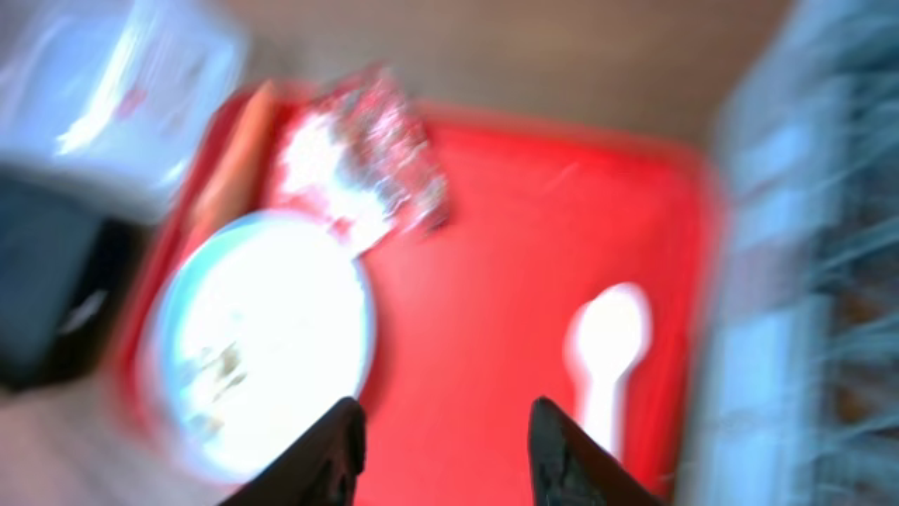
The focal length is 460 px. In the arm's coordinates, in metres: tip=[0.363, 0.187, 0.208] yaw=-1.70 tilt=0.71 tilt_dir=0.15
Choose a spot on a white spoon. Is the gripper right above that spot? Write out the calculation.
White spoon: pixel (610, 323)
Where the gripper would land: (522, 386)
Error right in the picture ≈ 0.057 m
Error up in the picture ≈ 0.039 m
Picture right, in the arm's axes = (cos(yaw), sin(yaw)) = (cos(-1.70), sin(-1.70)) = (-0.129, -0.992)
Picture up, in the arm's axes = (-sin(yaw), cos(yaw)) = (0.992, -0.129)
Move = error right × picture right + error up × picture up = 0.057 × (-0.129, -0.992) + 0.039 × (0.992, -0.129) = (0.031, -0.062) m
New position = tip + move = (0.363, 0.187) + (0.031, -0.062) = (0.394, 0.125) m
Distance to move = √(0.031² + (-0.062)²) = 0.069 m
Lined up (within 0.02 m)? 0.069 ≥ 0.02, so no
